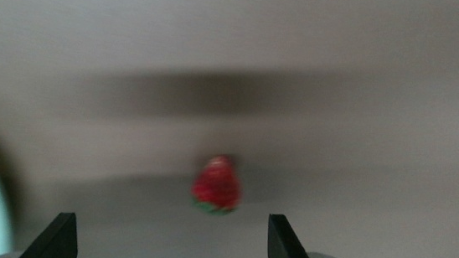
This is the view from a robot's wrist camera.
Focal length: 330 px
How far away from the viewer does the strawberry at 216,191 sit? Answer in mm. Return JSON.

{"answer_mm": 206}

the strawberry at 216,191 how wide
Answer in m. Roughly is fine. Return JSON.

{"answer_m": 0.03}

